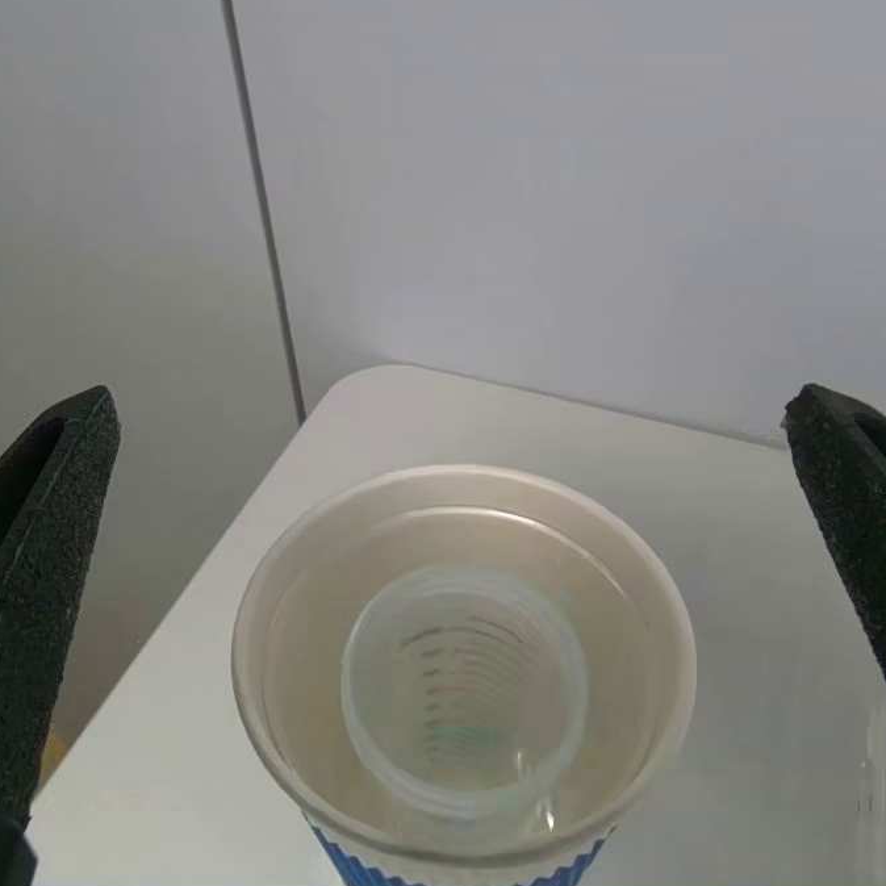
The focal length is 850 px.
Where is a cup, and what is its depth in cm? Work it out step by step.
Location: (464, 673)
Edges: (234, 678), (694, 678)
Apparent size = 694 - 234 = 460 px
Physical size ~ 8.0 cm
Depth = focal length * physical size / apparent size = 850 * 8.0 / 460 = 14.8 cm
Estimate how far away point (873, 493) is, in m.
0.100
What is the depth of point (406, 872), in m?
0.136
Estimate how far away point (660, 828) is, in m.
0.221
